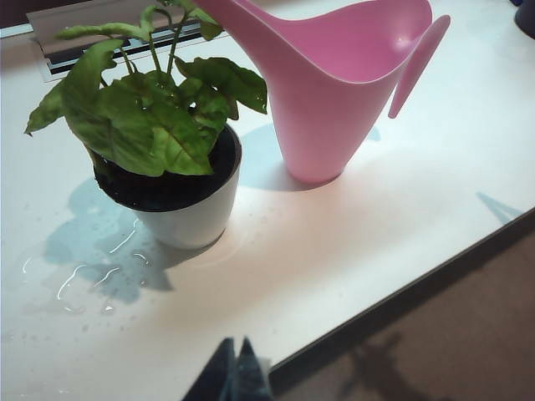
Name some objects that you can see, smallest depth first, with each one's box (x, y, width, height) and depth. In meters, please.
potted green plant: [25, 0, 242, 248]; 0.257 m
pink watering can: [196, 0, 254, 183]; 0.328 m

